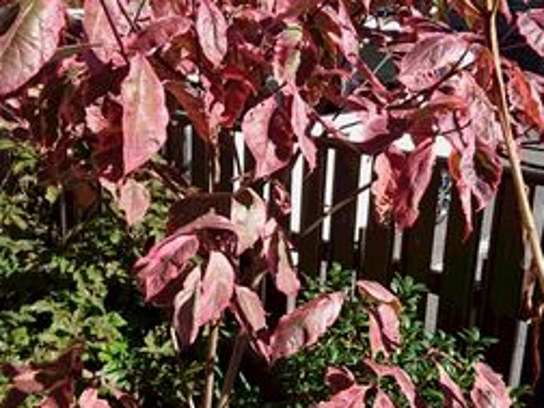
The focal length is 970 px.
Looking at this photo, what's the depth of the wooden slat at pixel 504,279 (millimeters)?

2343 mm.

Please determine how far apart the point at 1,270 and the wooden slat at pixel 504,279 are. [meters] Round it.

Somewhere around 1.21 m.

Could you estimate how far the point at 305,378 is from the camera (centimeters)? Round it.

About 209 cm from the camera.

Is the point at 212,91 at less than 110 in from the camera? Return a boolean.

true

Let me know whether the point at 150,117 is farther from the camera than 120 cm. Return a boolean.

false

